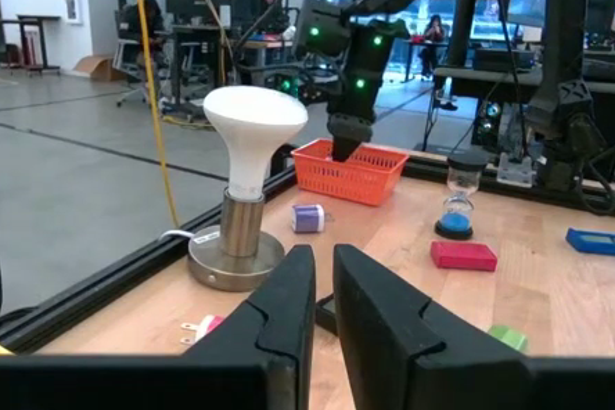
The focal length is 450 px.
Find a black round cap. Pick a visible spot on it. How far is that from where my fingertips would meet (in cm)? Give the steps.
Where the fingertips would meet: at (320, 260), depth ≈ 11.0 cm
Black round cap: at (471, 161), depth ≈ 52.2 cm
Ahead = object depth − fingertip depth = 52.2 − 11.0 = 41.2 cm
Right of the fingertips ≈ 21.4 cm
Down from the fingertips ≈ -4.3 cm
Straight-line distance = √(ahead² + right² + down²) = √(41.2² + 21.4² + (-4.3)²) = 46.6 cm
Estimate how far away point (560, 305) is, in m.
0.424
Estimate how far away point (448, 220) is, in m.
0.550
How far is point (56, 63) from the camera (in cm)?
580.9
